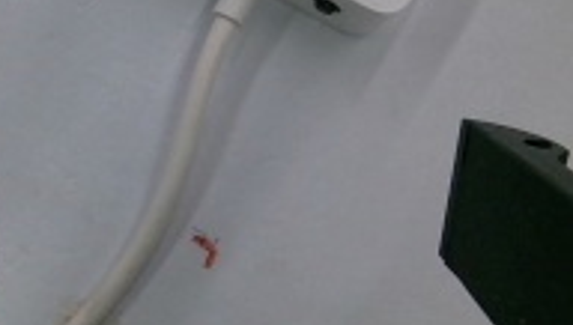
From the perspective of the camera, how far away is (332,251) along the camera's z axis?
8.44 inches

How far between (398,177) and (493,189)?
0.375 ft

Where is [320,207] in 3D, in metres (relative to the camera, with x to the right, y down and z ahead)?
(0.010, 0.014, 0.214)

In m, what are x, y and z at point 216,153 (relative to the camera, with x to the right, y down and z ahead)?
(-0.023, -0.003, 0.208)

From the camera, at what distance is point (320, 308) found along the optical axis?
214mm

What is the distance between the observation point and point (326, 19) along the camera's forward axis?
20.9 centimetres

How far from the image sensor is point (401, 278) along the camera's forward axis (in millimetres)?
218

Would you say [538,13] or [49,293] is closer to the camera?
[49,293]

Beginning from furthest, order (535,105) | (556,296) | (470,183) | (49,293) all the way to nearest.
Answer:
(535,105) → (49,293) → (470,183) → (556,296)

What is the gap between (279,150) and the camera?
0.694 feet

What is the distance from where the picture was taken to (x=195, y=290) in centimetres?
20.7

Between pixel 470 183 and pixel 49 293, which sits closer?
pixel 470 183

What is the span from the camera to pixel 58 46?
0.656ft

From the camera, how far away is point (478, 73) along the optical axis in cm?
22.2

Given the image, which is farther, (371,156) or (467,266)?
(371,156)

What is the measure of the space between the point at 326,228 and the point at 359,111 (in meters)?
0.039

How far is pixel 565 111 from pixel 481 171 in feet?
0.441

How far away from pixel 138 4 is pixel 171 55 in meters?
0.020

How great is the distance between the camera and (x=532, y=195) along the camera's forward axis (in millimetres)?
94

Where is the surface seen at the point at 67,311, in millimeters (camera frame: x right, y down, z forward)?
(-70, 48, 200)

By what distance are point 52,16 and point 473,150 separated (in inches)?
5.68

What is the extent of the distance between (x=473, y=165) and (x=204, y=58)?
105 millimetres

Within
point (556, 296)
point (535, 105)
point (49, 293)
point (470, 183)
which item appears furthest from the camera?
point (535, 105)
